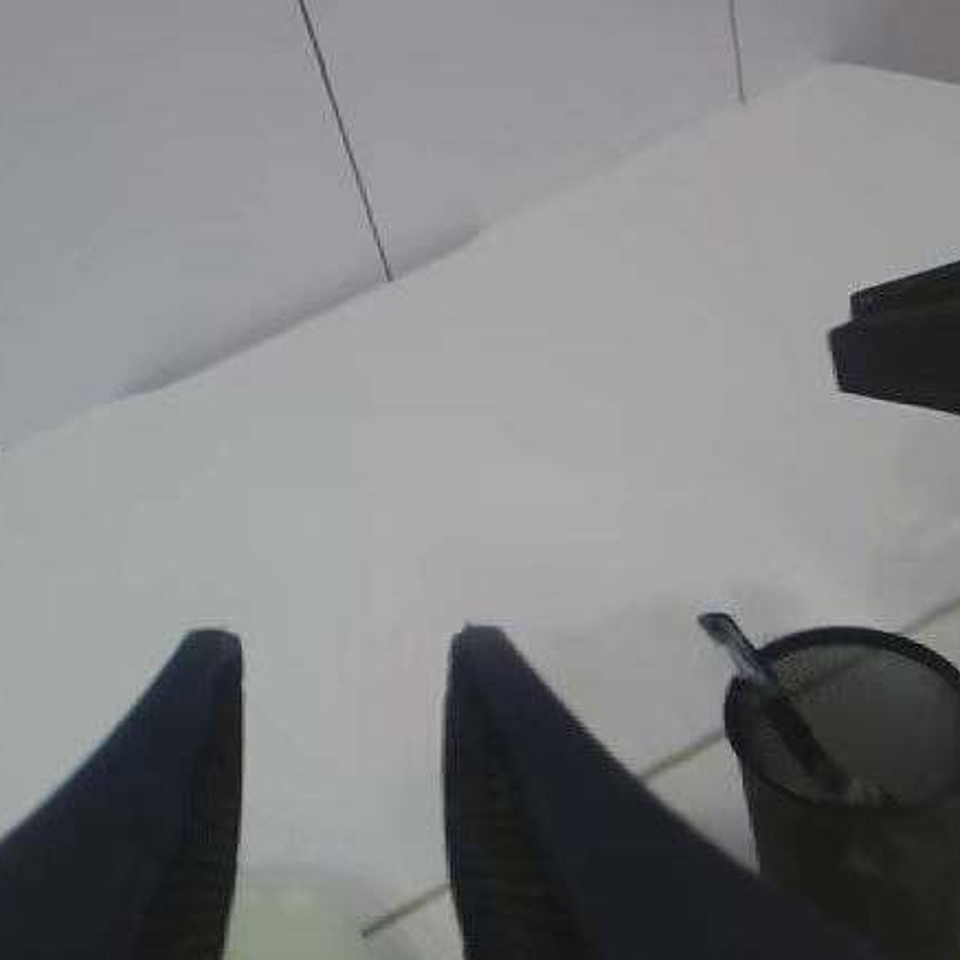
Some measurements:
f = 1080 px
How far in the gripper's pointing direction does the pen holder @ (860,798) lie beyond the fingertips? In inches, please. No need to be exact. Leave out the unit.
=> 8
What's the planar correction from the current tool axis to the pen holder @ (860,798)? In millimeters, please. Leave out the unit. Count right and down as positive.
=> [+188, +193]
